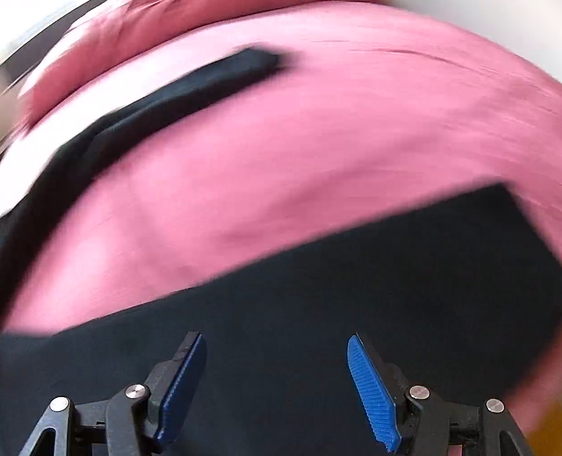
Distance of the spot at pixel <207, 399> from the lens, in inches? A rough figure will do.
5 in
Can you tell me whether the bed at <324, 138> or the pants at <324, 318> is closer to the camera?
The pants
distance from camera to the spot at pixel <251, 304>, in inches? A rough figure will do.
6 in
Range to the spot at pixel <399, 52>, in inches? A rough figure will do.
15 in
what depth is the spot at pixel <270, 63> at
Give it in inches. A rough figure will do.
14 in
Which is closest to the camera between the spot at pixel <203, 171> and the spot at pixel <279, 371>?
The spot at pixel <279, 371>
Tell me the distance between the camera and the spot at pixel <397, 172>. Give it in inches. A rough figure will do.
8 in
